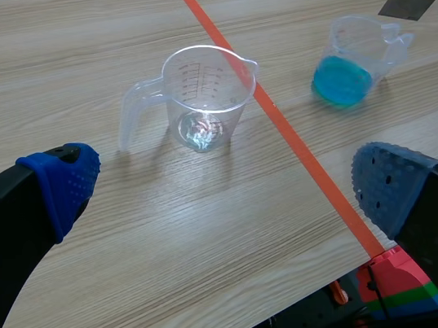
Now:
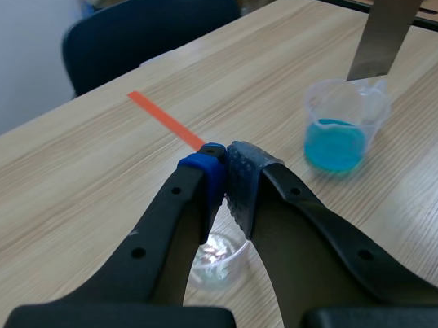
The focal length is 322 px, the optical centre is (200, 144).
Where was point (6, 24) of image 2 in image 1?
out of view
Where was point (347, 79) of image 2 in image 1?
[379, 11]
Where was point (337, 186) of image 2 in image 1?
[329, 115]
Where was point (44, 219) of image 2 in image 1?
[66, 55]
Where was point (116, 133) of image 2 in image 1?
[149, 9]
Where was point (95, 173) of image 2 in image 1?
[121, 35]
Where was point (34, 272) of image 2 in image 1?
[48, 91]
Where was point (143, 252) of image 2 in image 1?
on the gripper
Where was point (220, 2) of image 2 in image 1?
out of view
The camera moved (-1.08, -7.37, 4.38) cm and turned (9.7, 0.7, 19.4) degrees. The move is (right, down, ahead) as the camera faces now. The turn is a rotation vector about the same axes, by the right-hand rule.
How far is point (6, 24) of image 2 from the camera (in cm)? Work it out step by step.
In image 1: out of view, so can't triangulate
Depth by eye: about 158.4 cm
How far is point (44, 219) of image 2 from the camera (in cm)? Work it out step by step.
In image 1: (66, 55)
Lens distortion: small
With the camera's turn undone = (66, 55) rotated by (-9.7, -0.7, -19.4) degrees = (51, 159)
Shift in y = 159 - 219 = -60 px
Pixels from centre = 159 - 144 = 15 px
Depth = (focal length * move down - pixels from centre * move ahead) / shift = (322 * (-7.37) - 15 * 4.38) / (-60) = (-2373.14 - 65.7) / (-60) = -2438.84 / (-60) = 40.6 cm
